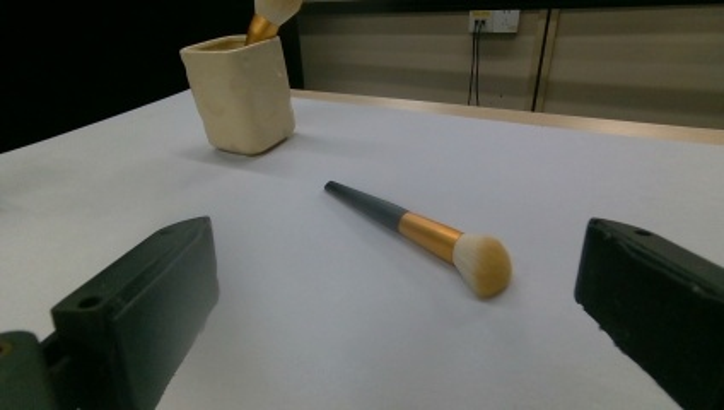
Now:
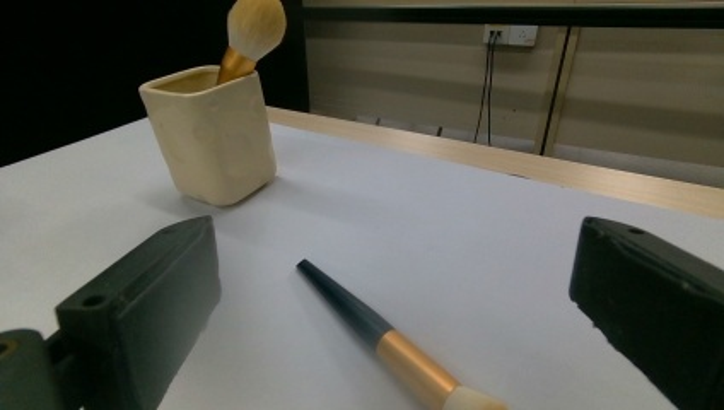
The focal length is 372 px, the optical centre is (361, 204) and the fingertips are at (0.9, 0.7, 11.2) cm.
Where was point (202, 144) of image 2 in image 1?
[236, 95]
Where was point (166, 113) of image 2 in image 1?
[205, 70]
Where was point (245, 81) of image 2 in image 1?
[270, 43]
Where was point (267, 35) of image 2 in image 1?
[288, 2]
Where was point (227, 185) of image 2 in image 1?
[257, 134]
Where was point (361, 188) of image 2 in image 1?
[372, 136]
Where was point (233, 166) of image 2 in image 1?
[262, 117]
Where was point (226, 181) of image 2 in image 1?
[256, 130]
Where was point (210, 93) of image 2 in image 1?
[243, 50]
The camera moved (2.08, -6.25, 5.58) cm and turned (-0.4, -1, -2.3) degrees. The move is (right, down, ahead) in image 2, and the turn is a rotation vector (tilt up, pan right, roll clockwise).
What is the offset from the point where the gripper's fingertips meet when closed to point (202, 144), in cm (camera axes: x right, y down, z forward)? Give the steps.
Match in image 1: (236, 95)
Lens distortion: small
With the camera's turn undone = (236, 95) rotated by (0.4, 1, 2.3) degrees = (247, 88)
Disparity in y = 88 - 144 = -56 px
Pixels from centre = 88 - 204 = -116 px
Depth = (focal length * move down - pixels from centre * move ahead) / disparity = (372 * (-6.25) - (-116) * 5.58) / (-56) = (-2325 - (-647.28)) / (-56) = -1677.72 / (-56) = 30.0 cm
Right of the camera = (x - centre x) * depth / focal length = (202 - 361) * 30.0 / 372 = -12.8 cm
Down from the camera = (y - centre y) * depth / focal length = (144 - 204) * 30.0 / 372 = -4.8 cm
From the fingertips = (right, down, depth) - fingertips = (-12.8, -4.8, 30.0) - (0.9, 0.7, 11.2) = (-13.7, -5.5, 18.8) cm
Between the fingers? no
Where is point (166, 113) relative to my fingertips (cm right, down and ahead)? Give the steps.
Match in image 1: (205, 70)
Lens distortion: small
With the camera's turn undone = (205, 70) rotated by (0.4, 1, 2.3) degrees = (218, 62)
Disparity in x = 218 - 166 = 52 px
Pixels from centre = 218 - 361 = -143 px
Depth = (focal length * move right - pixels from centre * move ahead) / disparity = (372 * 2.08 - (-143) * 5.58) / 52 = (773.76 - (-797.94)) / 52 = 1571.7 / 52 = 30.2 cm
Right of the camera = (x - centre x) * depth / focal length = (166 - 361) * 30.2 / 372 = -15.8 cm
Down from the camera = (y - centre y) * depth / focal length = (113 - 204) * 30.2 / 372 = -7.4 cm
From the fingertips = (right, down, depth) - fingertips = (-15.8, -7.4, 30.2) - (0.9, 0.7, 11.2) = (-16.7, -8.1, 19.0) cm
Between the fingers? no
